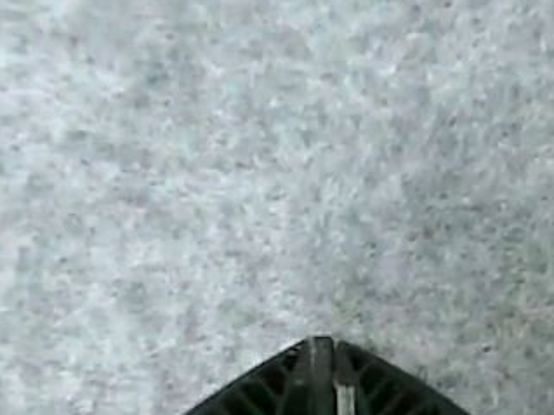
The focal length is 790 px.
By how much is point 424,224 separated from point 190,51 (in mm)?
45

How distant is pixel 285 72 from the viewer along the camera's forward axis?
0.400ft

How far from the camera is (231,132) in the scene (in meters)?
0.124

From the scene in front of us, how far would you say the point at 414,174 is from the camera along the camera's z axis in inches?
4.85

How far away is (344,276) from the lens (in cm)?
12.7

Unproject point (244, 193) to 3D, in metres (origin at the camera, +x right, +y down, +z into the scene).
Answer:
(-0.005, -0.002, 0.126)

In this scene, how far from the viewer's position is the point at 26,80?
12.6 centimetres

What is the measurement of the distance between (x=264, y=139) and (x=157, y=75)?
1.9cm

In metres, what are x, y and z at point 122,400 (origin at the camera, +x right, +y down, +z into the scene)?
(-0.025, 0.032, 0.134)

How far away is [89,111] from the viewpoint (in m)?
0.126

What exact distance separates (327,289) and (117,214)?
0.116 feet

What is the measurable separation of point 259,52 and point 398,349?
53mm

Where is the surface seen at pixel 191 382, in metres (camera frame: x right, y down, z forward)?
(-0.014, 0.029, 0.132)

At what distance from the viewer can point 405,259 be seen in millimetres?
126

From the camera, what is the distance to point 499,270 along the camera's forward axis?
12.5 cm

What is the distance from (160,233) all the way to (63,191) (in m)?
0.016

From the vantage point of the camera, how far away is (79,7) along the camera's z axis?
0.123 metres

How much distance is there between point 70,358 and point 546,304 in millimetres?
78
